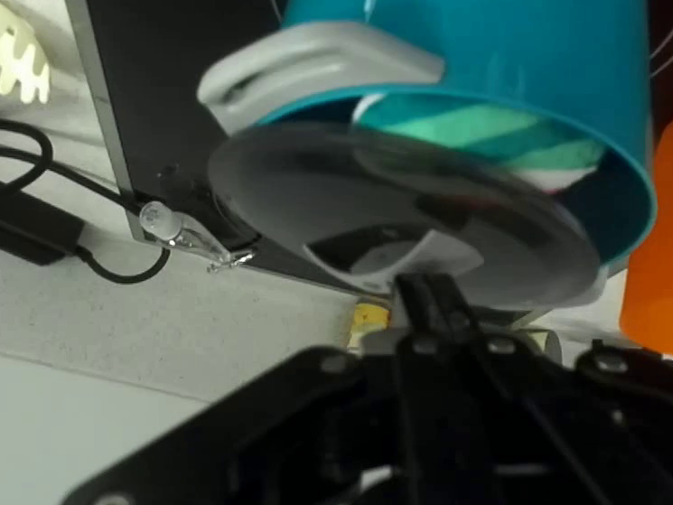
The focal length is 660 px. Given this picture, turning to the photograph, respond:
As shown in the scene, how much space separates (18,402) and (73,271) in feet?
0.353

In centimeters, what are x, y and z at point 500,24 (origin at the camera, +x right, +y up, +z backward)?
(3.6, 5.0, -14.5)

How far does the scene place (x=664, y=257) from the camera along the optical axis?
0.223 metres

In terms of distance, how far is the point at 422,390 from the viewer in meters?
0.109

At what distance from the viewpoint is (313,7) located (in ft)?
0.552

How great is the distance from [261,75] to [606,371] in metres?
0.092

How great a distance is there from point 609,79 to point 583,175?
0.073 feet

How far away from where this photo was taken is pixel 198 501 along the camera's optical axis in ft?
0.291

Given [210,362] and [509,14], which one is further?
[210,362]

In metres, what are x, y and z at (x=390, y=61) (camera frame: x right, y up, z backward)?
(0.011, 0.039, -0.135)

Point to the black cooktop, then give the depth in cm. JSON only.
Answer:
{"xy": [160, 23], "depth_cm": 25.7}

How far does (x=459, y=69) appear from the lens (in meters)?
0.139

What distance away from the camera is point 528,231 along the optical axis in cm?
15.5

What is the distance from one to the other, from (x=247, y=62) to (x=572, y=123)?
70 mm

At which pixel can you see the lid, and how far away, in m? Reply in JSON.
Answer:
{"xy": [341, 185], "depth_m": 0.158}

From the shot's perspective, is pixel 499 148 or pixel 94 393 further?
pixel 94 393

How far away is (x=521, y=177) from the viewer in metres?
0.150

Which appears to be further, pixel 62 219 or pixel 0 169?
pixel 62 219

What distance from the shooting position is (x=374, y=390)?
12.4 centimetres

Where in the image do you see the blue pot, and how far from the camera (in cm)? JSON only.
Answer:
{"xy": [486, 6], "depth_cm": 14.7}
